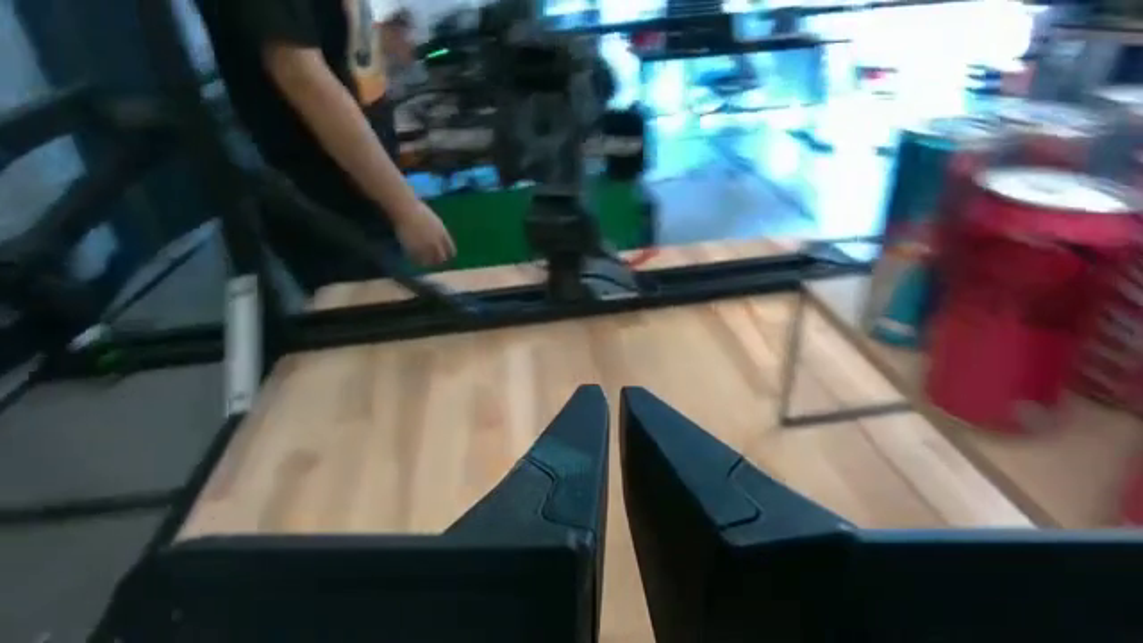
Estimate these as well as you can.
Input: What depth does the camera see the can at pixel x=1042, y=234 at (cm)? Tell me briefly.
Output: From the lens, the can at pixel x=1042, y=234 is about 24.5 cm away.
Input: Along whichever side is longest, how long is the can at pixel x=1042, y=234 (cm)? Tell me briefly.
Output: Tip to tip, the can at pixel x=1042, y=234 measures about 12.7 cm.
